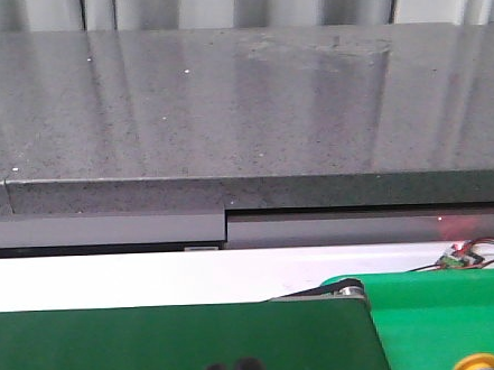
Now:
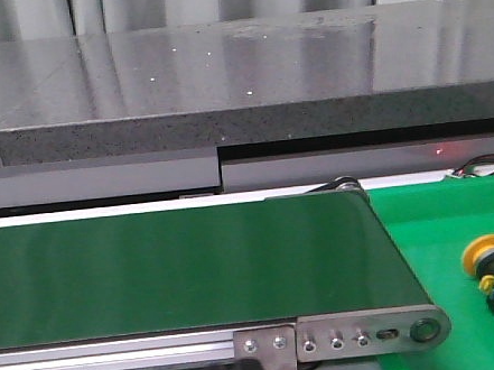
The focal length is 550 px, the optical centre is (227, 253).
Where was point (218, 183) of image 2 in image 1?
[224, 238]
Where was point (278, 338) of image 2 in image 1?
out of view
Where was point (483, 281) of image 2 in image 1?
out of view
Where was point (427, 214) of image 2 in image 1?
[423, 302]
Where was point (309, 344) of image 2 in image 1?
out of view
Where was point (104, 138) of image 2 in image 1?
[115, 195]
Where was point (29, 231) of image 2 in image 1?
[42, 318]
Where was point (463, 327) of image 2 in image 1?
out of view
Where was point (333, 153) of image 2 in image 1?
[338, 217]
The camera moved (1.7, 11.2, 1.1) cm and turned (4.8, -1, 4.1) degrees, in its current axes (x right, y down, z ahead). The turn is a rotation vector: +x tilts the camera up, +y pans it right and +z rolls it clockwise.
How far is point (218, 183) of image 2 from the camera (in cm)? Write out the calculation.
In image 1: (224, 238)
Lens distortion: small
Without the rotation = (224, 238) rotated by (-4.8, 1, -4.1) degrees = (234, 284)
Parallax in y = 284 - 183 = 101 px
Pixels from centre = 284 - 253 = 31 px
Depth = (focal length * move down - pixels from centre * move ahead) / parallax = (550 * 11.2 - 31 * 1.1) / 101 = (6160 - 34.1) / 101 = 6125.9 / 101 = 60.7 cm
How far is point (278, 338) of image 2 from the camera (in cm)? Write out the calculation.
In image 1: out of view, so can't triangulate
Estimated depth ≈ 29.4 cm
